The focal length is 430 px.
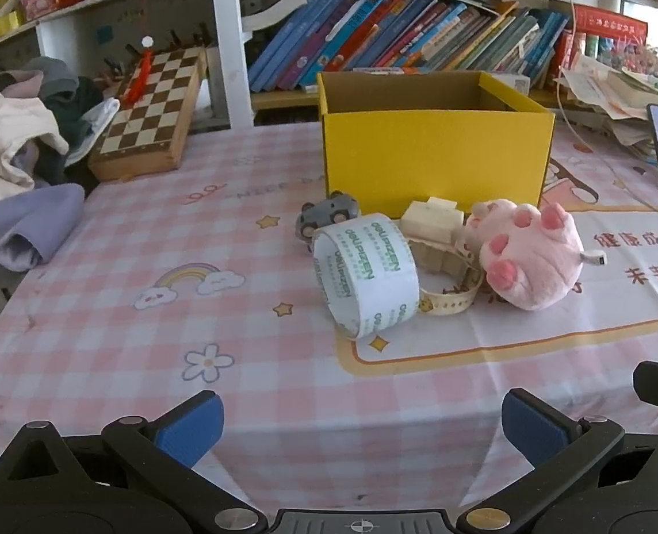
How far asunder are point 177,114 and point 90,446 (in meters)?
0.605

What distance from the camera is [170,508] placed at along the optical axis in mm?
59

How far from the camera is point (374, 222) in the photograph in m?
0.285

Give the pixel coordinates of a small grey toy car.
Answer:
(326,216)

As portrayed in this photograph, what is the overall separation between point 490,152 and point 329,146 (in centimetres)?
16.0

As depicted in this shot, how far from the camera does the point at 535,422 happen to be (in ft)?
0.348

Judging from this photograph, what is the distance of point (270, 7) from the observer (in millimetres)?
636

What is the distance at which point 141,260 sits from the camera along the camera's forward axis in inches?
16.31

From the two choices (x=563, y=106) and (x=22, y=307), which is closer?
(x=22, y=307)

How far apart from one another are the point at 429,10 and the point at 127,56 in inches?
26.97

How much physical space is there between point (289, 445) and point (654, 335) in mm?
303

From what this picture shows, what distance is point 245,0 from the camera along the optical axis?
2.650 feet

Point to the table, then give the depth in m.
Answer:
(92,296), 0.373 m

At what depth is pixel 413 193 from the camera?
1.389 feet

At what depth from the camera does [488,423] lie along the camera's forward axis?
25.4 cm

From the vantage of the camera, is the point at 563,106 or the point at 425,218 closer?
the point at 425,218

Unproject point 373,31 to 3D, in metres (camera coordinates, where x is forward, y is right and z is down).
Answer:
(0.701, 0.073, -0.433)

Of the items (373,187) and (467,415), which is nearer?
(467,415)

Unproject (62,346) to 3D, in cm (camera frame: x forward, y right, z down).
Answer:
(32.2, -23.6, 6.6)

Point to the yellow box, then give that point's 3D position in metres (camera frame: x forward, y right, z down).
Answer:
(435, 161), at (0.402, 0.102, -0.104)
